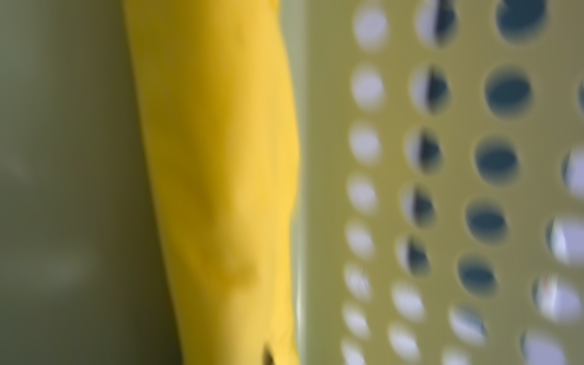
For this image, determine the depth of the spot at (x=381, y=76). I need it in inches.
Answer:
4in.
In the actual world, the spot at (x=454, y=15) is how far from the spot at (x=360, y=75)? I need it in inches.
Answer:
1in.
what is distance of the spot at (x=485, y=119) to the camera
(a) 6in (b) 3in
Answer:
(b) 3in
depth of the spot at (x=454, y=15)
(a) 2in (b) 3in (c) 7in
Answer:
(b) 3in
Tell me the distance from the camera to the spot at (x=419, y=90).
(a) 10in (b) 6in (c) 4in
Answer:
(c) 4in
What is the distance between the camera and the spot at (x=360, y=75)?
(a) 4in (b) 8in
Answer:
(a) 4in
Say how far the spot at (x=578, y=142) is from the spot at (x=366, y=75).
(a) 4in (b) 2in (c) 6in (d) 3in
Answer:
(b) 2in
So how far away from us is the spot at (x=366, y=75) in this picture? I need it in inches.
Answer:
4in.
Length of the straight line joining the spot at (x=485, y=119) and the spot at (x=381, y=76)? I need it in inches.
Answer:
1in.
